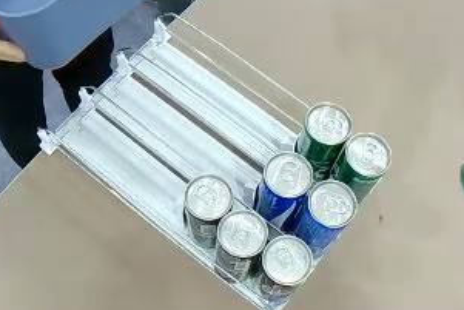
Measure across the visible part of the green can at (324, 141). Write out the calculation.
True size ~ 4.5 cm
Edges: (303, 131), (341, 149)
Size in the image = sqrt((341 - 303)**2 + (149 - 131)**2) = 42 px
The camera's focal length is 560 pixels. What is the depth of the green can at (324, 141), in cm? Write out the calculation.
Distance = focal length * true size / size in the image = 560 * 4.5 / 42 = 60.0 cm
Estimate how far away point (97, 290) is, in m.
0.66
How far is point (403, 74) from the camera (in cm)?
78.2
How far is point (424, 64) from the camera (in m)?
0.79
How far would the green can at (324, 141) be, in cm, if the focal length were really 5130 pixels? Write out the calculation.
Distance = focal length * true size / size in the image = 5130 * 4.5 / 42 = 549.6 cm
